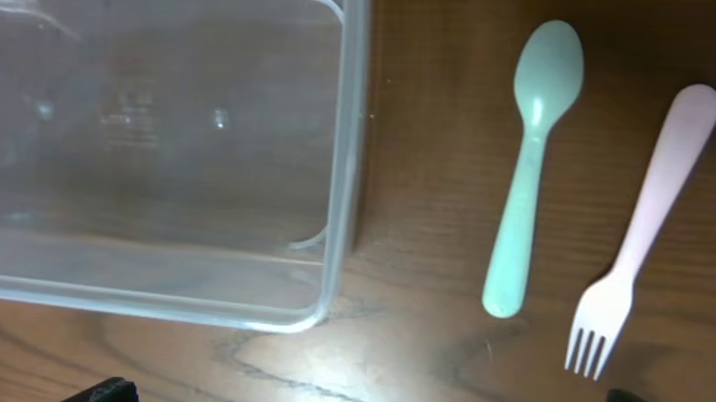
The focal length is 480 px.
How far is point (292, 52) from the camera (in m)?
0.270
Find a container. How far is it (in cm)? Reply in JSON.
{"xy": [128, 117], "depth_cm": 29.2}
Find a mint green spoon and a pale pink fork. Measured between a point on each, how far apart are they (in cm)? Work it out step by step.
Mint green spoon: at (548, 80), depth: about 24.4 cm
Pale pink fork: at (604, 309), depth: about 25.7 cm
Gap in the image plane: about 12.5 cm
Depth gap = 25.7 - 24.4 = 1.3 cm
Straight-line distance = sqrt(gap in the image plane^2 + depth gap^2) = sqrt(12.5^2 + 1.3^2) = 12.6 cm
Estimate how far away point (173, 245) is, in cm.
29.8
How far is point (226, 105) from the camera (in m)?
0.281
